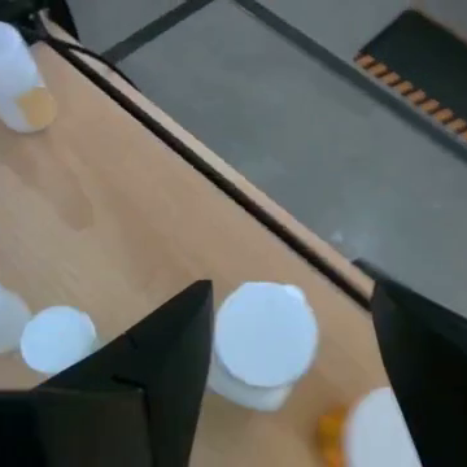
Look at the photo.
left-right and up-down from the gripper's centerline to the orange bottle at (334,426): right by 2.5cm; down by 11.1cm
distance camera to the orange bottle at (334,426): 21.4cm
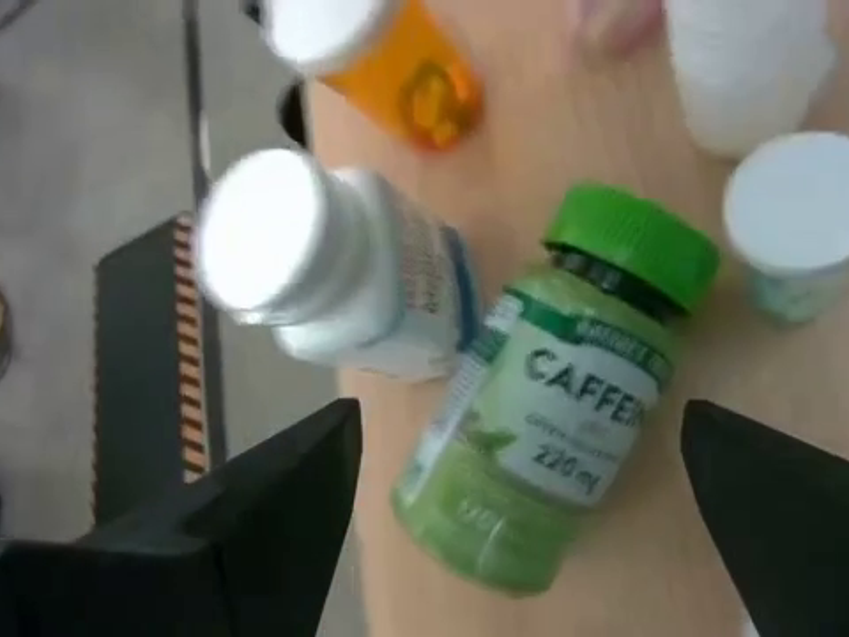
left-right and up-down from the gripper's centerline to the white bottle at (741,64): right by 4.9cm; up by 6.6cm
distance camera to the green bottle at (547,416): 12.8cm
